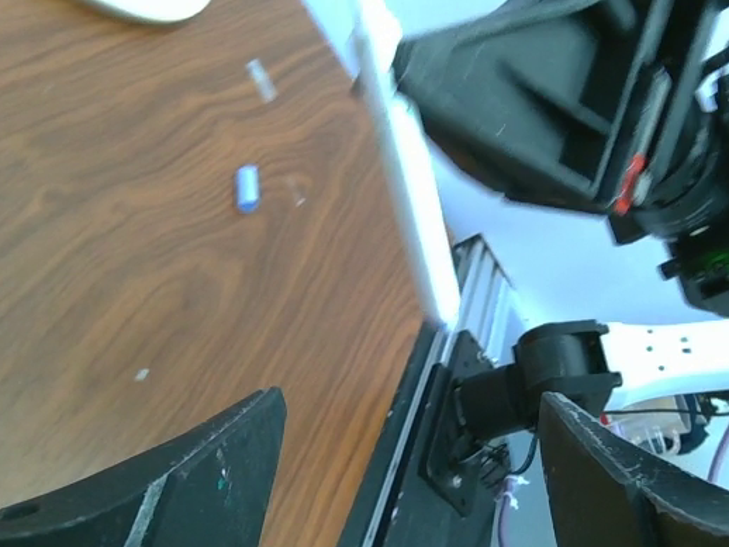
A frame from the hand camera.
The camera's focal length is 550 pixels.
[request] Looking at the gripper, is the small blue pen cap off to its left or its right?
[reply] Left.
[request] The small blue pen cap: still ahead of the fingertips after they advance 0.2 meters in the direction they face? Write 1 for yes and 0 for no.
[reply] 1
